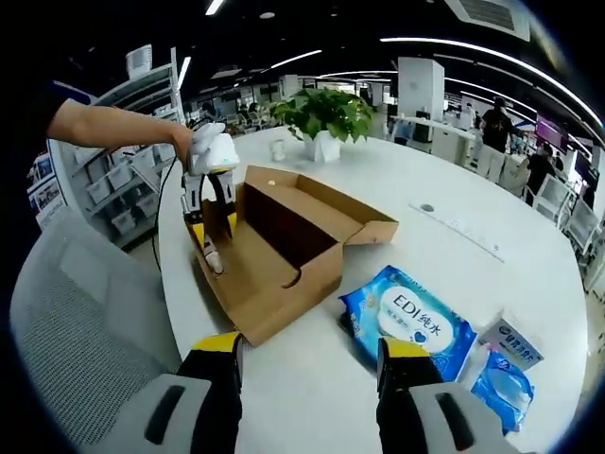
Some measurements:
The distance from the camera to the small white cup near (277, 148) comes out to 752mm.
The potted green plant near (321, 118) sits 582mm from the camera.
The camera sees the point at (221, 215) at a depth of 340mm.
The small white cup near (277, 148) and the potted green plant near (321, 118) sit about 246mm from each other.
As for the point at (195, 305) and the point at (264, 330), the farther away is the point at (195, 305).
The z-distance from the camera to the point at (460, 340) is 169mm.
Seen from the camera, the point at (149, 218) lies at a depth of 1882mm.
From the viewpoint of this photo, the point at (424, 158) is 781mm away.
